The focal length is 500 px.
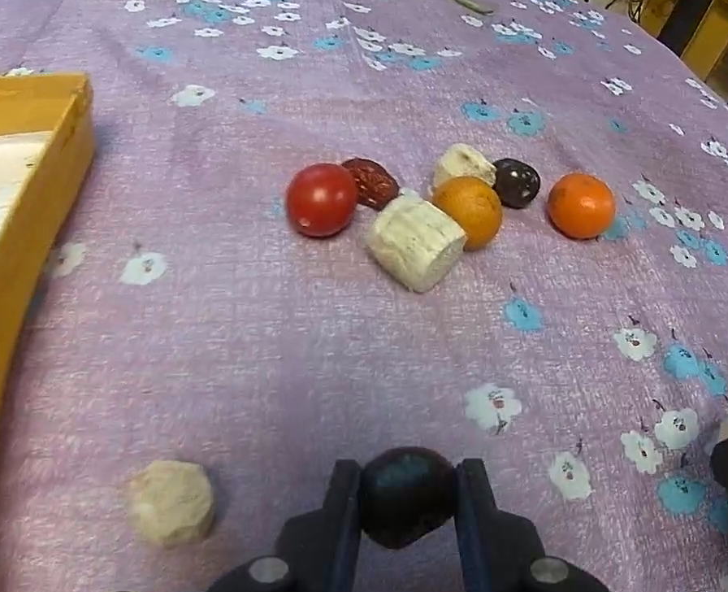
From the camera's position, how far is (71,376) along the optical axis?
15.0 centimetres

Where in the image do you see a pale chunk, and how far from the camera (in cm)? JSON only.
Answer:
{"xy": [169, 503], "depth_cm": 11.8}

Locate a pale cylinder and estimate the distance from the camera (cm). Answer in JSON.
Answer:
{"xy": [415, 241], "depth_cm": 18.0}

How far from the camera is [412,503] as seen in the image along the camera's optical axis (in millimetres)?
108

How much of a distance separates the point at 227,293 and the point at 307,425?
6.0 cm

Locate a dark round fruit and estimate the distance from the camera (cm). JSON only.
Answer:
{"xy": [405, 505], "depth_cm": 10.7}

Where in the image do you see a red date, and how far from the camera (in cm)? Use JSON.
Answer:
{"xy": [371, 181], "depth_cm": 21.4}

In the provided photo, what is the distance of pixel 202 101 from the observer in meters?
0.250

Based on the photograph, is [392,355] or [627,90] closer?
[392,355]

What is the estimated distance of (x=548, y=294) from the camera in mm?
212

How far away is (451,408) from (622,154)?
259mm

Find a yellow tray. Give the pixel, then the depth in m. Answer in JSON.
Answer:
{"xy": [6, 239], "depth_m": 0.136}

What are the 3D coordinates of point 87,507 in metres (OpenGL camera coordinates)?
(-0.086, -0.061, -0.125)

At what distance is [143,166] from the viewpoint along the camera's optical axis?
0.720 feet

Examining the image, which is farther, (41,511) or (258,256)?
(258,256)

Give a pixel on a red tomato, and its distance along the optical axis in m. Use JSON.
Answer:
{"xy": [321, 199], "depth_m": 0.192}

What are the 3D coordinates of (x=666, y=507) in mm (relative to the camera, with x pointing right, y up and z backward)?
(116, -80, -154)

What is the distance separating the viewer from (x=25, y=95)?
0.640 ft

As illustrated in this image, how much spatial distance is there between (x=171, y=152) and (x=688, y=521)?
28.4 centimetres

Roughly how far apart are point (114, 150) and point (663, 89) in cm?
53.3

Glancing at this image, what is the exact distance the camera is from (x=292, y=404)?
160 mm

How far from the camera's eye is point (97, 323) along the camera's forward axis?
0.541ft

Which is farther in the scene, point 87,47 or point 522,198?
point 87,47
